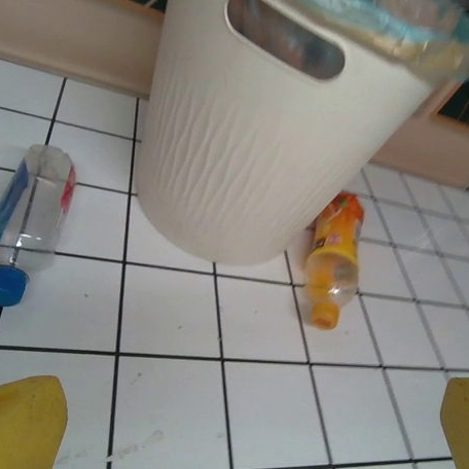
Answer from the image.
To bring the blue cap seen at [4, 283] into the middle of the view after focusing on the yellow-labelled bottle seen at [330, 266], should I tell the operator to pan right or left?

Left.

If a tracker's offset is estimated x minus true x (rightward positive), and it put the estimate on the yellow-labelled bottle seen at [330, 266] when the truth was the blue cap seen at [4, 283], is the offset negative or positive?

Positive.

